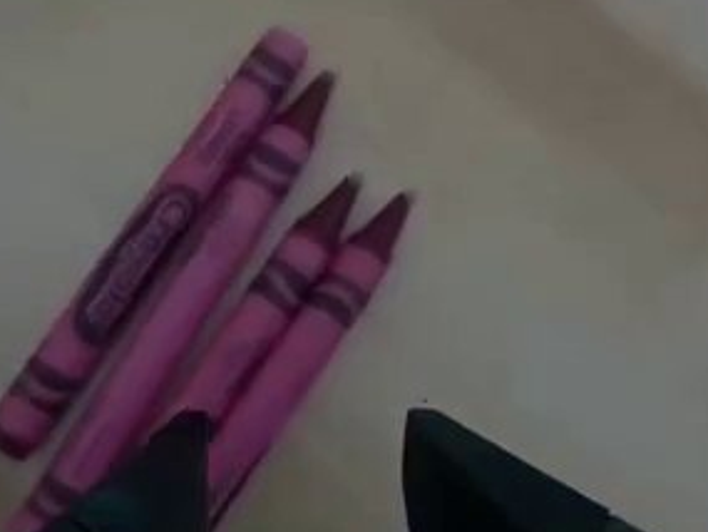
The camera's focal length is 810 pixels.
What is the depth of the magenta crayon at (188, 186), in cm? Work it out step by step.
Real size: about 8.1 cm
Opposite edges: (2, 448), (295, 37)
Apparent size = sqrt((295 - 2)^2 + (448 - 37)^2) = 505 px
Depth = focal length * real size / apparent size = 810 * 8.1 / 505 = 13.0 cm
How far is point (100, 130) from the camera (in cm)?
13.4
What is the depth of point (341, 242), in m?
0.131
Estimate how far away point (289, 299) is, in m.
0.126
